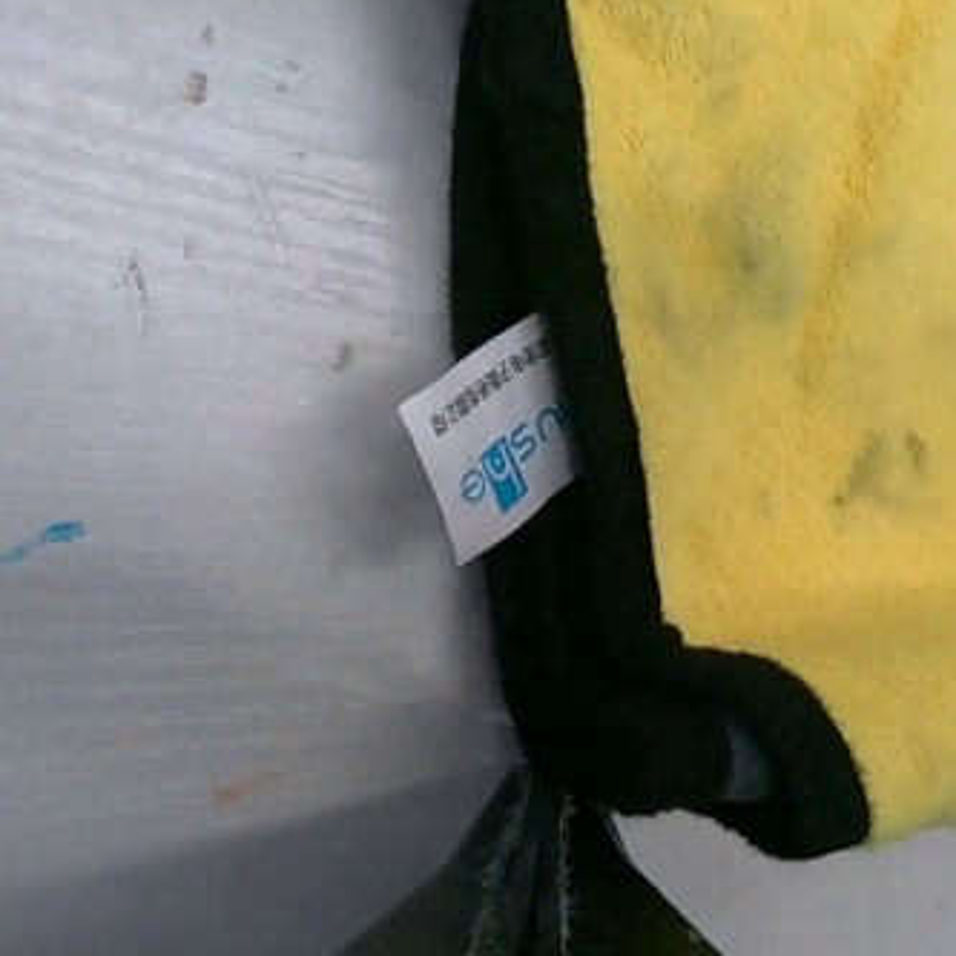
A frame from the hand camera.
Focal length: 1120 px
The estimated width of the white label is 0.018 metres.
